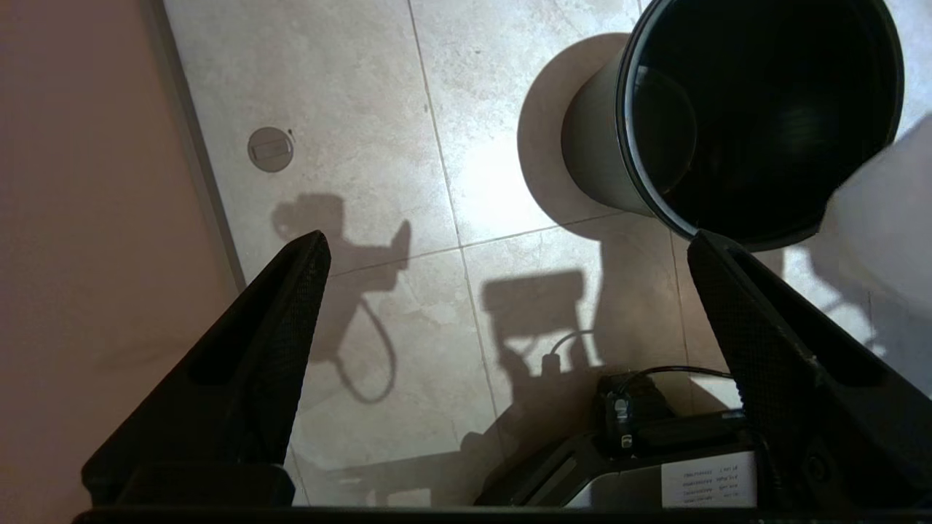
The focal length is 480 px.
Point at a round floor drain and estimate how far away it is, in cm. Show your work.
Location: (270, 143)
Opposite edges: (248, 149), (293, 149)
Apparent size = 293 - 248 = 45 px
Physical size: about 5.8 cm
Distance from the camera = focal length * physical size / apparent size = 480 * 5.8 / 45 = 61.9 cm
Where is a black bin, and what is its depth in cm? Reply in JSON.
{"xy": [736, 113], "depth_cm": 57.9}
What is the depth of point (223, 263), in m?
0.62
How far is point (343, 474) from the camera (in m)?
0.71
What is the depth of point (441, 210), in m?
0.67
